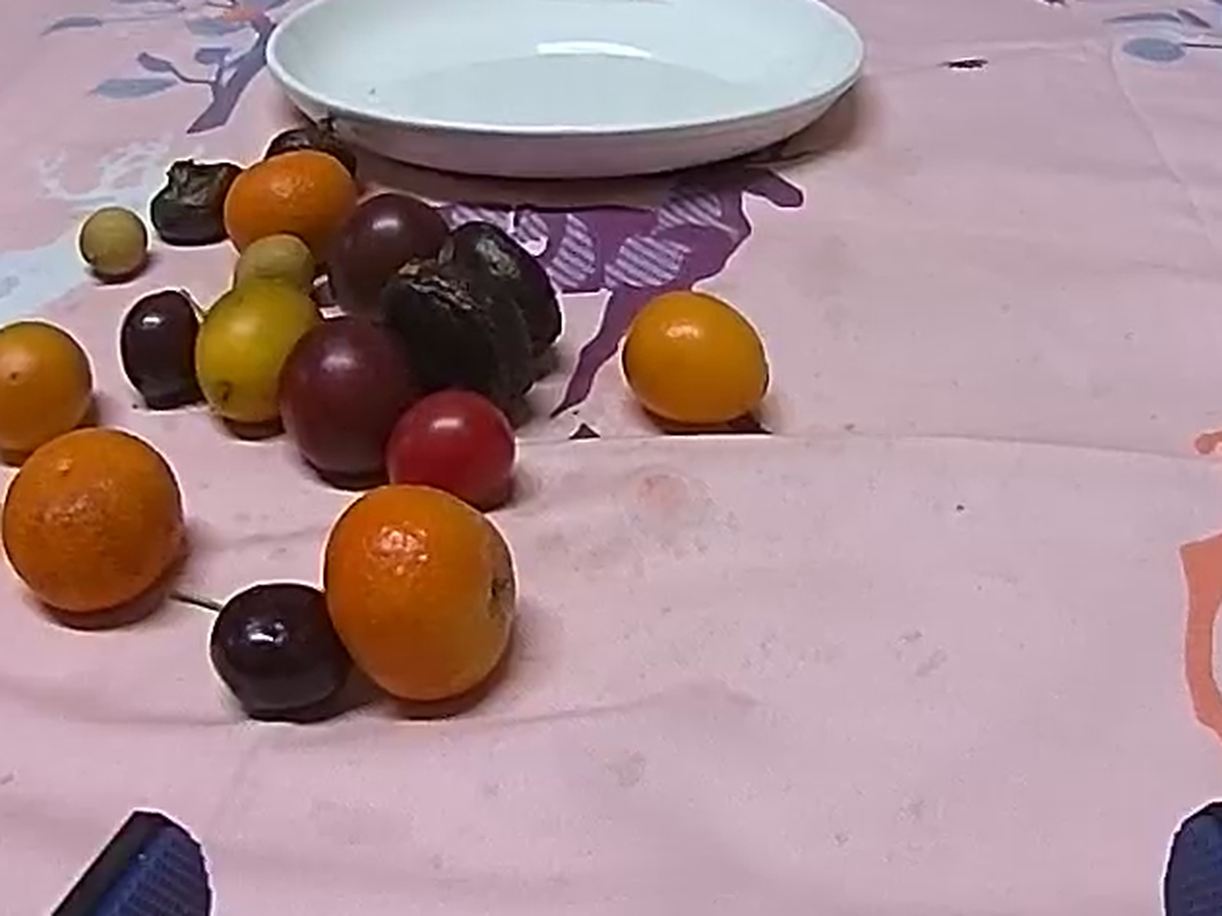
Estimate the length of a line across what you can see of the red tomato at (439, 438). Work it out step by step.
True span ~ 3.0 cm
Opposite edges: (394, 426), (515, 460)
Span in pixels = sqrt((515 - 394)**2 + (460 - 426)**2) = 126 px
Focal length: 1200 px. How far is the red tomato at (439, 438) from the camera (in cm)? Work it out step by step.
Depth = focal length * true span / span in pixels = 1200 * 3.0 / 126 = 28.6 cm
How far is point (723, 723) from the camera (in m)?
0.233
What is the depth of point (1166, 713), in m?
0.235
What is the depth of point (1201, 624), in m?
0.255
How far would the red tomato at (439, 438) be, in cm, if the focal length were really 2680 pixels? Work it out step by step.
Depth = focal length * true span / span in pixels = 2680 * 3.0 / 126 = 63.8 cm
